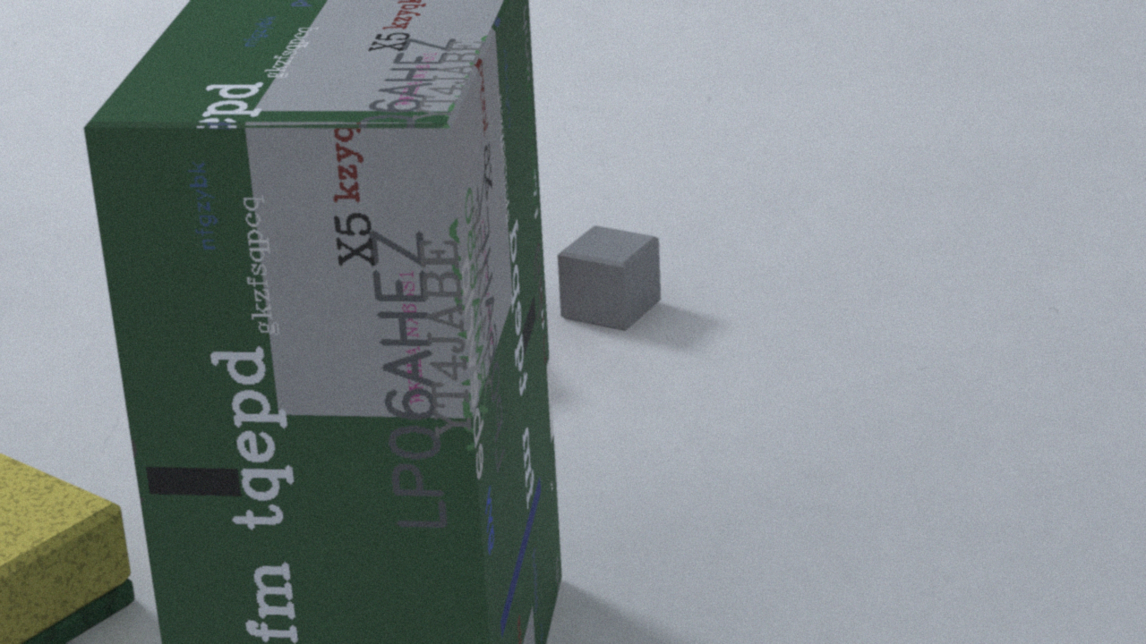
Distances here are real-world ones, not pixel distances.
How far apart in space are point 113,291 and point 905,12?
54.3 centimetres

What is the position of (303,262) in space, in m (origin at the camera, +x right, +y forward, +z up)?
(-0.049, 0.417, 0.011)

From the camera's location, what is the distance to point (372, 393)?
1.404ft

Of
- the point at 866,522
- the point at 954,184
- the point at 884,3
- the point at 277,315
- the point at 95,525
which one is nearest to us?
the point at 277,315

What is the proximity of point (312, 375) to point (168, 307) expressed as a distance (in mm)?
29

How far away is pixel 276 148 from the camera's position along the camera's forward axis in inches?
16.06

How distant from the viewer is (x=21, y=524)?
0.534 meters

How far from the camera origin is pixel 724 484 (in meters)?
0.590

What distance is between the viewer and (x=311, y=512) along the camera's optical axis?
0.441 m

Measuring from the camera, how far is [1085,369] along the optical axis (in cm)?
63.6

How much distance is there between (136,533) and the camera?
581mm

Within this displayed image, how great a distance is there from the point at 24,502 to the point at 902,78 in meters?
0.413

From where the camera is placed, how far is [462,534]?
439mm

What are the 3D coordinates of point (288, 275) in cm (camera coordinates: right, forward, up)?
(-5.2, 41.9, 0.8)

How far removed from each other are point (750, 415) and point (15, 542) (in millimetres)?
201

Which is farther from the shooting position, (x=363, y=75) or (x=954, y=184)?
(x=954, y=184)

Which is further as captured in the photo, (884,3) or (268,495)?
(884,3)

